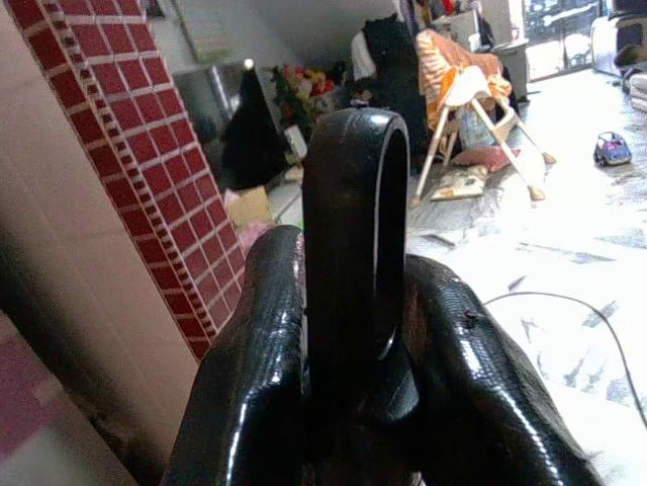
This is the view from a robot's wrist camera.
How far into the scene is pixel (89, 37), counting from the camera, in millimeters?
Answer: about 558 mm
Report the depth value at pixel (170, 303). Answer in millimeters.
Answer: about 695 mm
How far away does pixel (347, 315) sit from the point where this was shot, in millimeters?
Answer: about 68 mm
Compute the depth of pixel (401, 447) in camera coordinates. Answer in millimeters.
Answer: about 67 mm
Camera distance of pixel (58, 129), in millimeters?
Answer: about 597 mm
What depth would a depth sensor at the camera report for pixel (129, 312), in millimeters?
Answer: about 759 mm
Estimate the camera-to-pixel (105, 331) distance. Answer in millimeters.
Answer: about 829 mm
